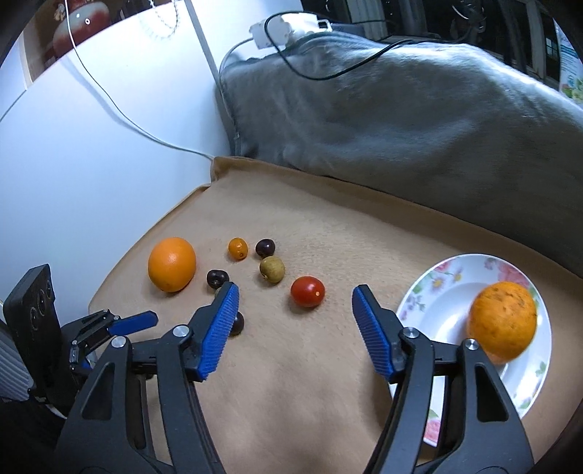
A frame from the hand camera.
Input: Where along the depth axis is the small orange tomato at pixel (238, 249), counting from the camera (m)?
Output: 0.270
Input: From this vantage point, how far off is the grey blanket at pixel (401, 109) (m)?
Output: 0.178
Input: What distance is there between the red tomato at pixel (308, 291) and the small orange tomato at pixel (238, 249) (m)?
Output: 0.111
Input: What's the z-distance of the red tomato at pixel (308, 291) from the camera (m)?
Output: 0.201
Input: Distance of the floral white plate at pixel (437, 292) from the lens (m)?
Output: 0.167
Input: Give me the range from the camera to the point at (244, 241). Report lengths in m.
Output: 0.279
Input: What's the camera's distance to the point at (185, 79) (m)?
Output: 0.297
